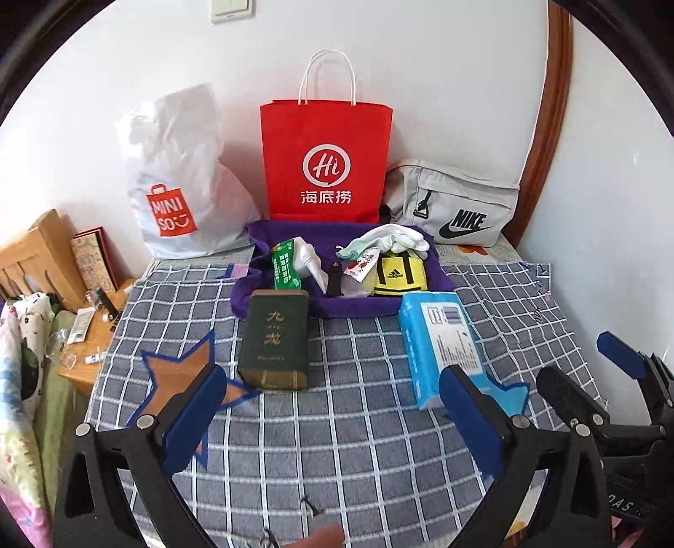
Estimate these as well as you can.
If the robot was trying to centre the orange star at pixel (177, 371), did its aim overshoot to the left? no
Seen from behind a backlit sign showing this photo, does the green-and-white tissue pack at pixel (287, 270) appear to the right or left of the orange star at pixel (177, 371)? left
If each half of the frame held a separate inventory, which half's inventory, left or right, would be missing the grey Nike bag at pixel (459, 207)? left
